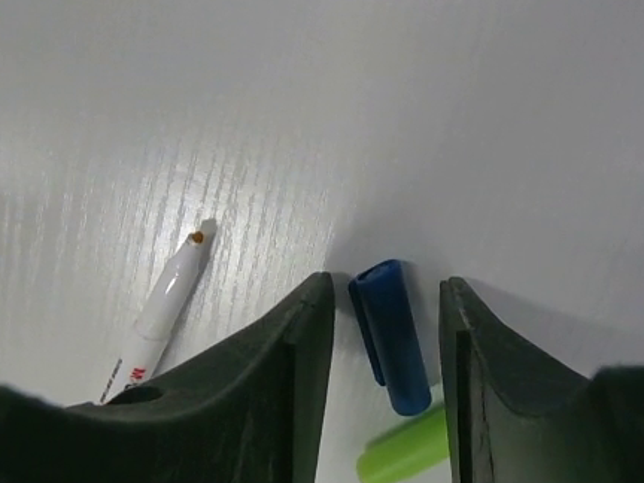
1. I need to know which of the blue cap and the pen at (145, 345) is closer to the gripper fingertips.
The blue cap.
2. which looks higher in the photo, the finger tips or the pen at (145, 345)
The finger tips.
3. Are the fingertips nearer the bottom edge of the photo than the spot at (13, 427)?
No.
